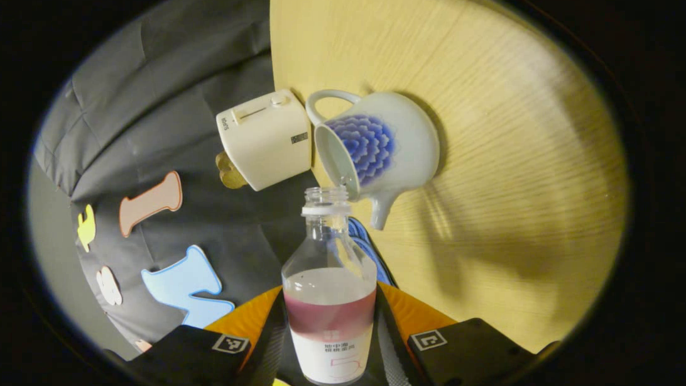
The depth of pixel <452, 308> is 19 cm.
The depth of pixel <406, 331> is 7 cm.
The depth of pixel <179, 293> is 36 cm.
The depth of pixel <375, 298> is 12 cm.
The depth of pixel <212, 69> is 36 cm.
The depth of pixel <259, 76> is 46 cm.
